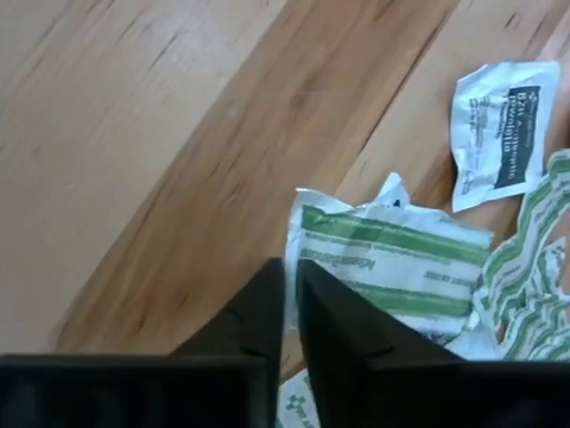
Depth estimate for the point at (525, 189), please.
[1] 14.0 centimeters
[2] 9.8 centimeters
1
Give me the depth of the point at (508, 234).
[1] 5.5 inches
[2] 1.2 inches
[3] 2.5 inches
1
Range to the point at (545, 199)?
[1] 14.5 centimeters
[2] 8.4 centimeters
1
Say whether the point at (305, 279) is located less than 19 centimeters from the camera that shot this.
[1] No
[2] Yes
2
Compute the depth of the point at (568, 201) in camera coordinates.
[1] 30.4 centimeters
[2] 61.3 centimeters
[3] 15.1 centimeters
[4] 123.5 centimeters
3
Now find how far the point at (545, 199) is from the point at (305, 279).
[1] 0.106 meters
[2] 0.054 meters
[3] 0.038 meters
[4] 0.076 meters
1
